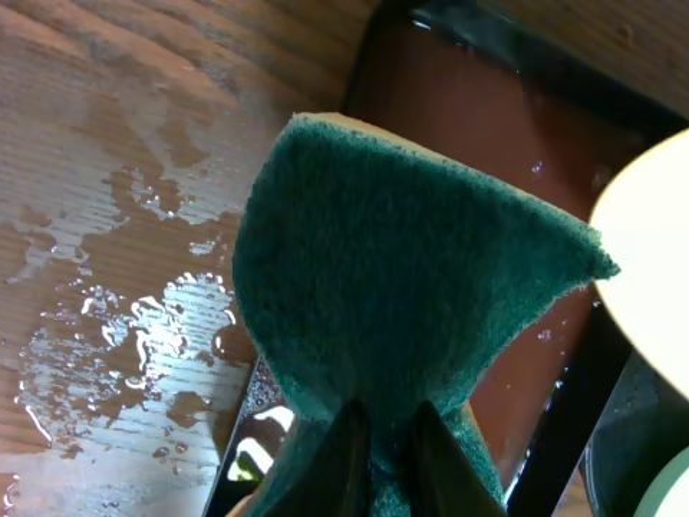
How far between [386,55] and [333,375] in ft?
0.531

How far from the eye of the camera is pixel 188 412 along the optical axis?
0.796 feet

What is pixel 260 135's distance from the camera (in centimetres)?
21.3

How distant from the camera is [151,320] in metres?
0.227

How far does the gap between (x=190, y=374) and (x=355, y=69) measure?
6.51 inches

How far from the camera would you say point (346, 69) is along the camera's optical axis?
8.32 inches

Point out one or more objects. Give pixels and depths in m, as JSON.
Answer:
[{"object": "wooden table", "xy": [112, 316], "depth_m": 0.224}]

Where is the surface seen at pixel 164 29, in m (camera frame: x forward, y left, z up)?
(0.196, 0.073, 0.093)

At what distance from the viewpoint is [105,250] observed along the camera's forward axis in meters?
0.216

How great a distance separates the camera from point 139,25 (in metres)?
0.195

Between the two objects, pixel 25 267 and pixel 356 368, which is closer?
pixel 356 368

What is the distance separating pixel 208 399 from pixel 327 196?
187 mm

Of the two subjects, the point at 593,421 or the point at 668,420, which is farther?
the point at 668,420

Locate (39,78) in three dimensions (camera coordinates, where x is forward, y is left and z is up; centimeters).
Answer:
(19.4, 11.9, 7.1)

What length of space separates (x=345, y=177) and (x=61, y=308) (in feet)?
0.611

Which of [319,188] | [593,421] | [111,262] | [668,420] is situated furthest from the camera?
[668,420]

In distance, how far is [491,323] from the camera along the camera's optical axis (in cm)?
8.7

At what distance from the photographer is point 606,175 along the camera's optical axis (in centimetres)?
24.0
